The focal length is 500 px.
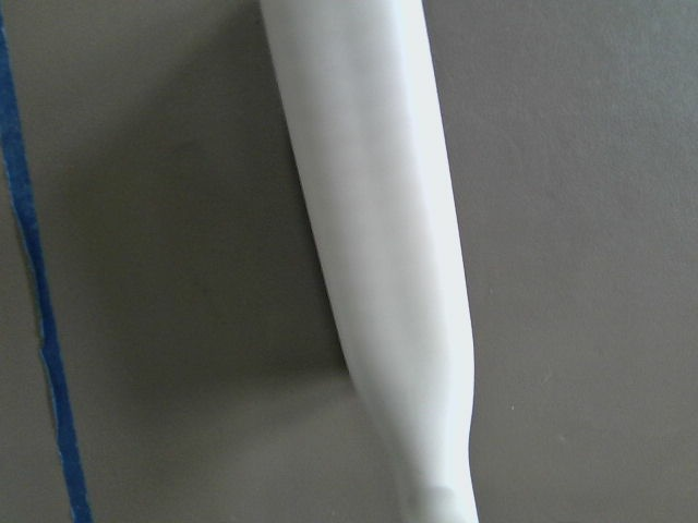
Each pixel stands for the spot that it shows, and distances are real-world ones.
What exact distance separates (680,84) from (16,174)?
10.01 inches

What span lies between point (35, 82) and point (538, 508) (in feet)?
0.905

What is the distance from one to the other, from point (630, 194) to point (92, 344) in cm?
23.0

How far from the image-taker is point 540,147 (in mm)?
185

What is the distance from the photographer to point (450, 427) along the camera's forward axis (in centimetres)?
15.4

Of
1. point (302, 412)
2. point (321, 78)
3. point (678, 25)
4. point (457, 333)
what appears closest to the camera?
point (321, 78)

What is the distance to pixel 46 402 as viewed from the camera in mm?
233

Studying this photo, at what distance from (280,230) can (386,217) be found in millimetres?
76

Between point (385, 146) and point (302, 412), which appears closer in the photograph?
point (385, 146)

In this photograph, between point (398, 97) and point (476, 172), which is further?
point (476, 172)

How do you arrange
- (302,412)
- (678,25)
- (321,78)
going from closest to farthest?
(321,78) → (678,25) → (302,412)

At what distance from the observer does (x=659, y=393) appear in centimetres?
20.7

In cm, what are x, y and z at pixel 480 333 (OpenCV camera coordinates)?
(5.3, 3.0, 20.7)

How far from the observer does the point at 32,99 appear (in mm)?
196

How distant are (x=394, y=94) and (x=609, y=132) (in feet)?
0.318

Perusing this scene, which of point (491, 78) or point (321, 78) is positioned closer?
point (321, 78)

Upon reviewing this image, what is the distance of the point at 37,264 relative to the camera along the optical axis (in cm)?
21.5

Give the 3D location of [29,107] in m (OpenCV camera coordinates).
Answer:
(-0.126, -0.060, 0.197)

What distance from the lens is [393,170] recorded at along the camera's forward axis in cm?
13.3

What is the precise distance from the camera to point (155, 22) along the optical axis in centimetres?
18.4

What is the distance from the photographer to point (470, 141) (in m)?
0.186

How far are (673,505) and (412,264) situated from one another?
0.183 metres

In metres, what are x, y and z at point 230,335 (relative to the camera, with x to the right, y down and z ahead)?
(-0.051, 0.032, 0.216)
